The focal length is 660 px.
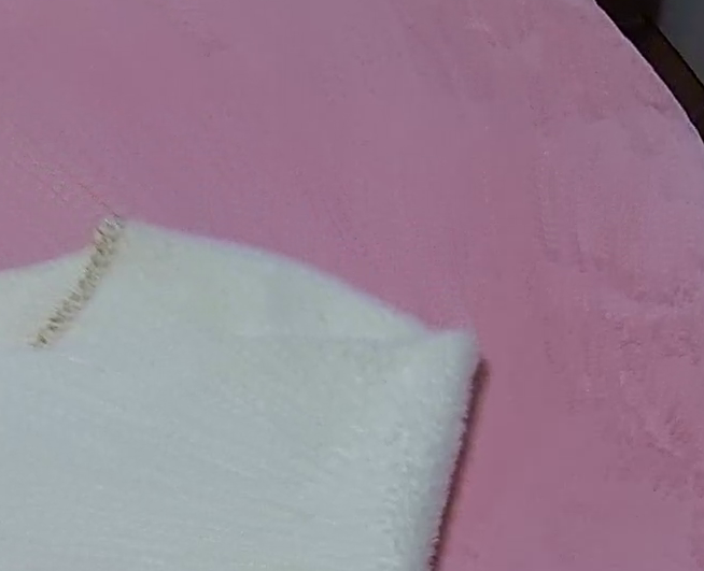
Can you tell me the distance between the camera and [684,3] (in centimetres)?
146.1

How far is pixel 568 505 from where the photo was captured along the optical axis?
31.0 centimetres

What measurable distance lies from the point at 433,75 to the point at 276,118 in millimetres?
146

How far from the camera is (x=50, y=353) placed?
379 millimetres

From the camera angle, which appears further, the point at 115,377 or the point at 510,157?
the point at 510,157

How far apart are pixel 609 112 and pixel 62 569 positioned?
53.8 cm

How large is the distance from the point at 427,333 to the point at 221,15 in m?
0.471

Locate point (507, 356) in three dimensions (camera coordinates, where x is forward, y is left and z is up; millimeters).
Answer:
(370, -90, -38)

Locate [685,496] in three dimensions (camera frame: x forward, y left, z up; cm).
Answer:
(31.2, -18.7, -10.1)

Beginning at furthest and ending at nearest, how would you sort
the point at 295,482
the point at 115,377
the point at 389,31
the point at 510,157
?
the point at 389,31 → the point at 510,157 → the point at 115,377 → the point at 295,482

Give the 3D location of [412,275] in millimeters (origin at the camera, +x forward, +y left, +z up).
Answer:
(413, -38, 7)

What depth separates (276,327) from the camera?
14.91 inches

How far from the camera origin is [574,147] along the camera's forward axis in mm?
497

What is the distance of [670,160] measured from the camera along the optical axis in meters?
0.494

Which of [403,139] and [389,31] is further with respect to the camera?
[389,31]

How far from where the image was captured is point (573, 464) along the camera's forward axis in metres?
0.325

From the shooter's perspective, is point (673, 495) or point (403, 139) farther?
point (403, 139)

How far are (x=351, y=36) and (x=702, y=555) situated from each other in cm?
52.7

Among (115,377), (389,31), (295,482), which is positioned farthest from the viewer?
(389,31)

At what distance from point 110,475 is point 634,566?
280 mm

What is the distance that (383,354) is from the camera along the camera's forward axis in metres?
0.359

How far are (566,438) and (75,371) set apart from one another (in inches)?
11.30

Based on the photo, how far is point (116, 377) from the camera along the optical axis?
1.183 ft
